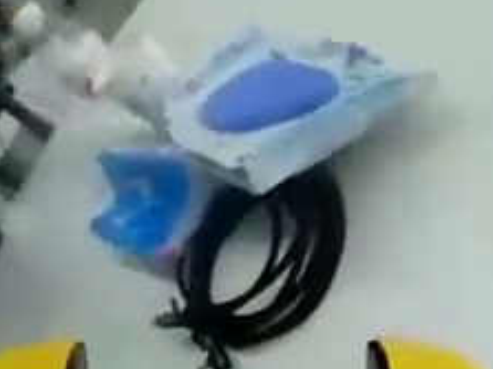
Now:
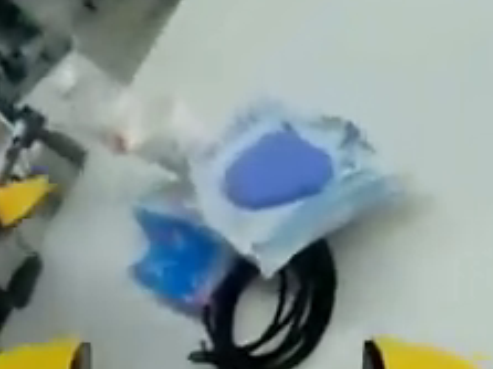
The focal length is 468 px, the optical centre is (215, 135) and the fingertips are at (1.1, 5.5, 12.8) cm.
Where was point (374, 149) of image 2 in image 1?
[383, 62]
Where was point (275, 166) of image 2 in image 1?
[265, 90]
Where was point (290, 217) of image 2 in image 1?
[286, 134]
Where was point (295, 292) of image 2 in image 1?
[291, 235]
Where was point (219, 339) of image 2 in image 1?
[195, 296]
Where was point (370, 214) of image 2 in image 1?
[387, 128]
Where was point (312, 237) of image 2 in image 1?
[315, 152]
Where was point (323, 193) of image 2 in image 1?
[327, 107]
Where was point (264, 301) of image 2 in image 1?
[251, 251]
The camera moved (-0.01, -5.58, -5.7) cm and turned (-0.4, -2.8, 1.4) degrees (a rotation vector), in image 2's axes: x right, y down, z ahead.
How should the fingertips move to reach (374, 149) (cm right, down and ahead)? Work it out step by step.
Same point in image 1: (383, 62)
Lens distortion: noticeable, but triangulation still works here
With the camera's turn undone = (383, 62) rotated by (0.4, 2.8, -1.4) degrees = (408, 53)
Shift in y = 53 - 149 = -96 px
Pixels from centre = 53 - 135 = -82 px
Depth = (focal length × move down - pixels from centre × move ahead) / shift = (468 × (-5.58) - (-82) × (-5.7)) / (-96) = (-2611.44 - 467.4) / (-96) = -3078.84 / (-96) = 32.1 cm
Right of the camera ≈ 11.4 cm
Down from the camera ≈ 1.0 cm
From the fingertips = (right, down, depth) - fingertips = (11.4, 1.0, 32.1) - (1.1, 5.5, 12.8) = (10.3, -4.5, 19.3) cm
Would closing now pinch that exact spot? no
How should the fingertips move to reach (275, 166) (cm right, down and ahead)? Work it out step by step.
Same point in image 1: (265, 90)
Lens distortion: small
With the camera's turn undone = (265, 90) rotated by (0.4, 2.8, -1.4) degrees = (287, 85)
Shift in y = 85 - 166 = -81 px
Pixels from centre = 85 - 135 = -50 px
Depth = (focal length × move down - pixels from centre × move ahead) / shift = (468 × (-5.58) - (-50) × (-5.7)) / (-81) = (-2611.44 - 285) / (-81) = -2896.44 / (-81) = 35.8 cm
Right of the camera = (x - centre x) × depth / focal length = (275 - 215) × 35.8 / 468 = 4.6 cm
Down from the camera = (y - centre y) × depth / focal length = (166 - 135) × 35.8 / 468 = 2.4 cm
From the fingertips = (right, down, depth) - fingertips = (4.6, 2.4, 35.8) - (1.1, 5.5, 12.8) = (3.5, -3.1, 23.0) cm
Would closing now pinch that exact spot? no
